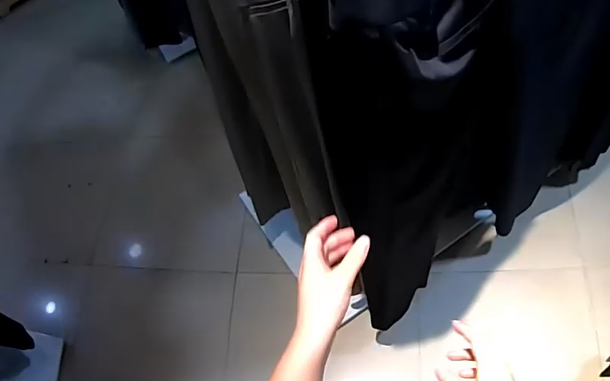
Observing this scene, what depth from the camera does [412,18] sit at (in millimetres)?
447

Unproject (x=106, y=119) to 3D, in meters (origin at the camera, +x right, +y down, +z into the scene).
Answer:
(-0.860, -0.301, 1.897)

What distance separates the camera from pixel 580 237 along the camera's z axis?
1457 millimetres

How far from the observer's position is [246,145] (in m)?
1.194

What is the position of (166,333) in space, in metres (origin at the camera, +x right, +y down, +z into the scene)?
(-0.475, 0.474, 1.496)

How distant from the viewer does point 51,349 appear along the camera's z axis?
1.420 m

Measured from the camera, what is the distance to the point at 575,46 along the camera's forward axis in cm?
79.5

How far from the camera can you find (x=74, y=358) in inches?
55.71

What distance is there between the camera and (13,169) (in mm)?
1571

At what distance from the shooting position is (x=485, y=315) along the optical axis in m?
1.346

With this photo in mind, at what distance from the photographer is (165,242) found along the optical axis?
1876mm

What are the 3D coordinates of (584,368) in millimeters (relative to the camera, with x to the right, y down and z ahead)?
(856, 561, 1213)
